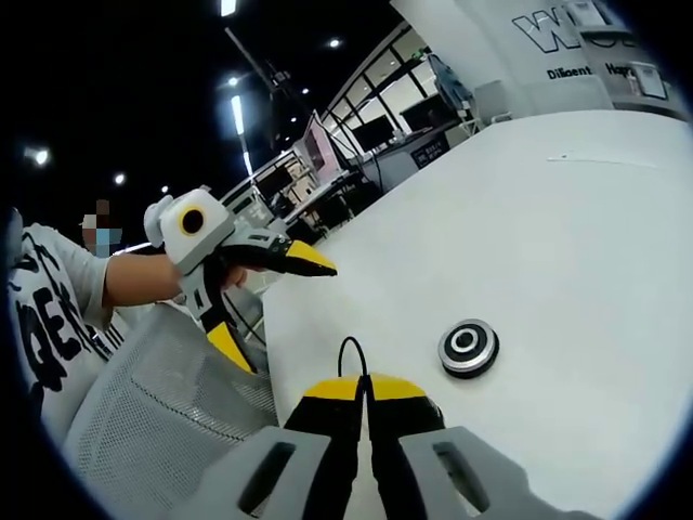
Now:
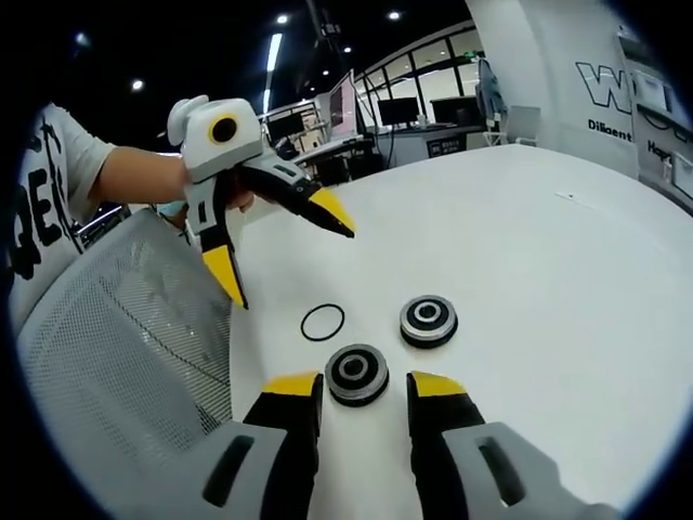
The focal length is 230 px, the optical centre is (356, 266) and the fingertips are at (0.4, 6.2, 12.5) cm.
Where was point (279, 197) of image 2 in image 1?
[265, 263]
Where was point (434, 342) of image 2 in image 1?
[479, 370]
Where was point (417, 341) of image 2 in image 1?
[462, 373]
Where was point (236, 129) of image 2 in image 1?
[203, 217]
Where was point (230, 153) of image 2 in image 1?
[205, 240]
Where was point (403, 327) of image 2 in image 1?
[444, 363]
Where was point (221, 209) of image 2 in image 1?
[215, 291]
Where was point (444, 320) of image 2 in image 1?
[484, 343]
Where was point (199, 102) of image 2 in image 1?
[165, 203]
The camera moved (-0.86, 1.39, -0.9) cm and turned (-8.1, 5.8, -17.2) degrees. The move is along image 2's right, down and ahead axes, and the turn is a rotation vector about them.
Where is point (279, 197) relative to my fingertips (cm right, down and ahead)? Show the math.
Match in image 1: (265, 263)
Lens distortion: too large to triangulate
Depth ≈ 19.4 cm
Right of the camera ≈ -7.0 cm
Down from the camera ≈ -6.2 cm
From the fingertips = (right, down, depth) − fingertips = (-7.0, -6.2, 19.4) − (0.4, 6.2, 12.5) = (-7.4, -12.4, 6.9) cm
If I closed now, would that point be between the fingertips? no
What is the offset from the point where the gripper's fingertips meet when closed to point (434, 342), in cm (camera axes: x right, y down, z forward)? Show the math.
Match in image 1: (479, 370)
Lens distortion: too large to triangulate
Depth ≈ 14.8 cm
Right of the camera ≈ 5.5 cm
Down from the camera ≈ 5.4 cm
From the fingertips = (right, down, depth) − fingertips = (5.5, 5.4, 14.8) − (0.4, 6.2, 12.5) = (5.1, -0.8, 2.3) cm
If I closed now, would that point be between the fingertips? no
